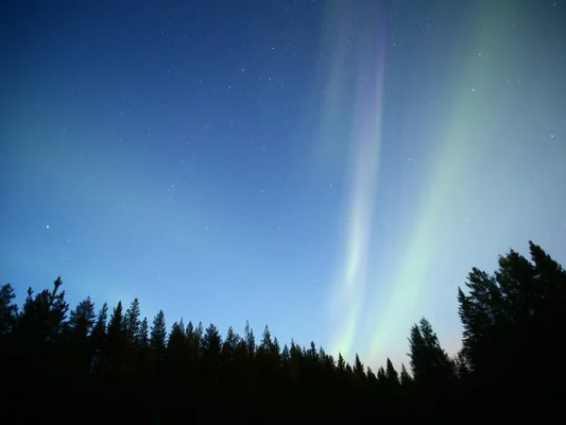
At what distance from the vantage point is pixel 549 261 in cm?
3340

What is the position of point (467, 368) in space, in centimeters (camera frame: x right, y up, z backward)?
(3370, -2829, -4625)

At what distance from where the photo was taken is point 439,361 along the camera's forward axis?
5049 cm

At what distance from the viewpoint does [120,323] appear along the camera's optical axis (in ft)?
157

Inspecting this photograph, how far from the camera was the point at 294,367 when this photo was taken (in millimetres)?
75450

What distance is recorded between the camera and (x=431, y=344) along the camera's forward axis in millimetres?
54737

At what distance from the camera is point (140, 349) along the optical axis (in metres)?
58.6

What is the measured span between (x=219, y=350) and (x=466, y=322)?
164 feet

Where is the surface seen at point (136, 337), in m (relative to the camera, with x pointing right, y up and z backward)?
(-31.98, -27.31, -58.65)

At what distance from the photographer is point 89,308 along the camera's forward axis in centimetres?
5123

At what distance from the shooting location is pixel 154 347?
5670cm

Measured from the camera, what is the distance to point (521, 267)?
3394cm

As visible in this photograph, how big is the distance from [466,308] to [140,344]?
67.4 meters

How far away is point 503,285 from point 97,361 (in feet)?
216

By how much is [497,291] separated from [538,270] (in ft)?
20.5

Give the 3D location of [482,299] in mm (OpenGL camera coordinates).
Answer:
(31433, -13573, -39828)
